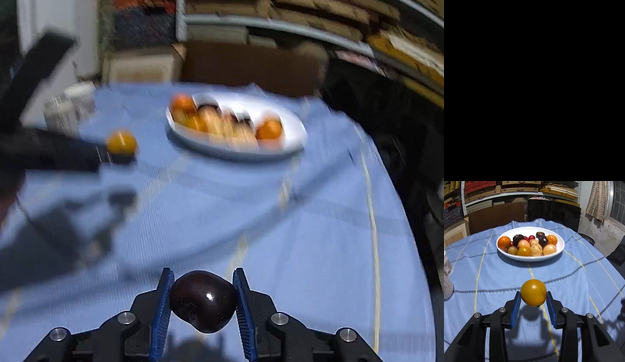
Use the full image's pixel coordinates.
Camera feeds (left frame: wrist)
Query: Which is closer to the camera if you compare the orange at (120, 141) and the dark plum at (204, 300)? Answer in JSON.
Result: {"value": "dark plum"}
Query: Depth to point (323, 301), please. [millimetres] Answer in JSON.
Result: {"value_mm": 177}
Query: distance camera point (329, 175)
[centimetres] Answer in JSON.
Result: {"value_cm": 33.6}
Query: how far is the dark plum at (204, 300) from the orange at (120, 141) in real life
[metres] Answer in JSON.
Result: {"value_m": 0.184}
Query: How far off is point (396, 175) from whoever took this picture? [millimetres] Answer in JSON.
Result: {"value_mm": 1134}
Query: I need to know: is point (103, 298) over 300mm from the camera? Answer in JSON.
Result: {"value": false}
